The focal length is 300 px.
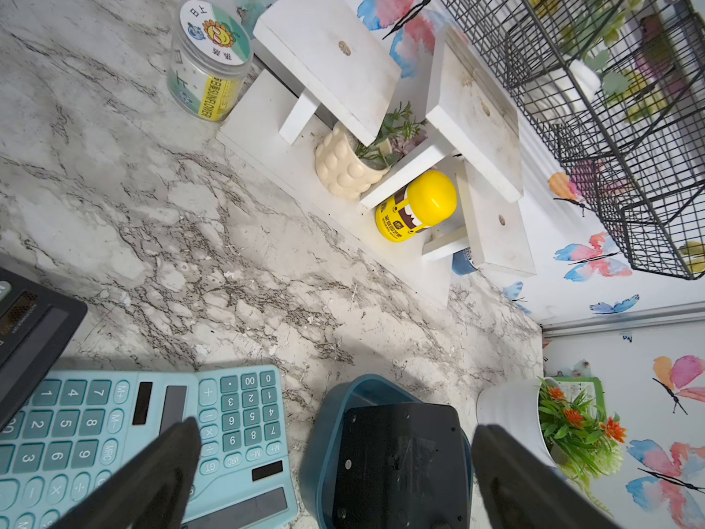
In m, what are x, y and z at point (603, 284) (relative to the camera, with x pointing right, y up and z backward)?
(0.537, -0.041, -0.673)

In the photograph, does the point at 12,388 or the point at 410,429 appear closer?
the point at 12,388

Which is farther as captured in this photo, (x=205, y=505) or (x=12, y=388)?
(x=205, y=505)

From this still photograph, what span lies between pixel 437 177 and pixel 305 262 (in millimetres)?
218

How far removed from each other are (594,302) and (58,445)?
0.931m

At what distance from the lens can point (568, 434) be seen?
45.7 centimetres

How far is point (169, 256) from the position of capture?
31.4 centimetres

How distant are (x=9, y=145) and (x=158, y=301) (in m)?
0.185

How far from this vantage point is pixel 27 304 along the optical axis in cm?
22.0

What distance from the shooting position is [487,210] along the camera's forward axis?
1.451 ft

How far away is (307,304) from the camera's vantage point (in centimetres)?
40.4

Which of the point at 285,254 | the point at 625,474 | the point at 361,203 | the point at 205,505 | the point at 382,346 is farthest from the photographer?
the point at 625,474

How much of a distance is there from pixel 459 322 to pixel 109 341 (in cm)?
55.9

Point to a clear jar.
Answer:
(209, 68)

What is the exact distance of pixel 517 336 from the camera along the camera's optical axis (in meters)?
0.734

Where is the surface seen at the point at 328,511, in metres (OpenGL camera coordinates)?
(-0.029, -0.263, -0.332)

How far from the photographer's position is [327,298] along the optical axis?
427mm

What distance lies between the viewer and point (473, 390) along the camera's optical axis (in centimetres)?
57.7
